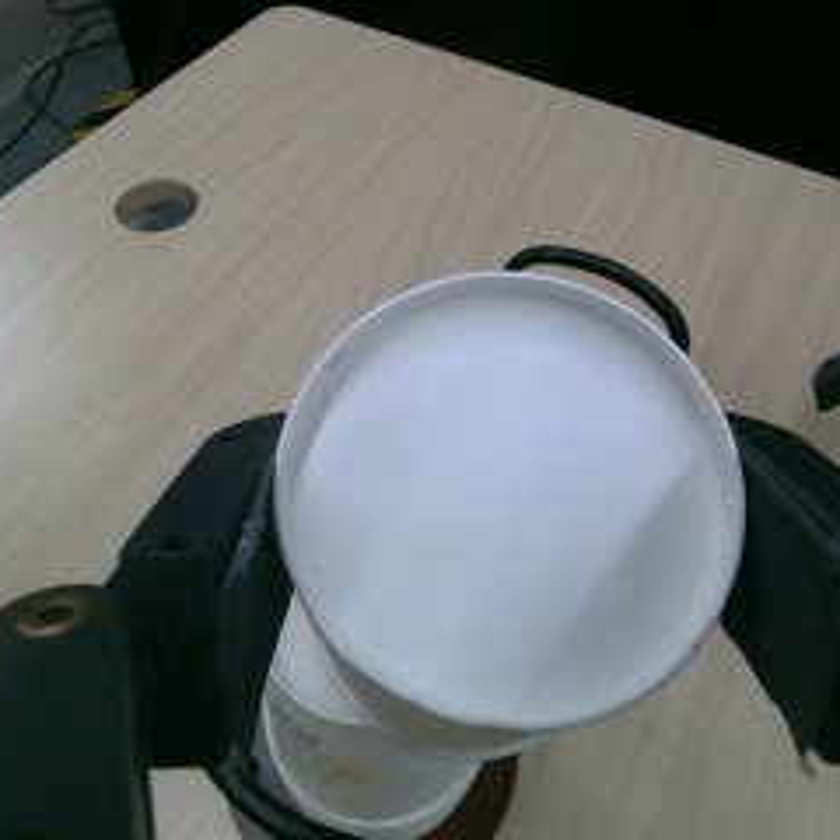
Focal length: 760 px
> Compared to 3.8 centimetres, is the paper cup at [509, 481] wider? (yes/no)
Yes
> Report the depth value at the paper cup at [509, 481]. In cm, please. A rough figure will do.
Around 8 centimetres
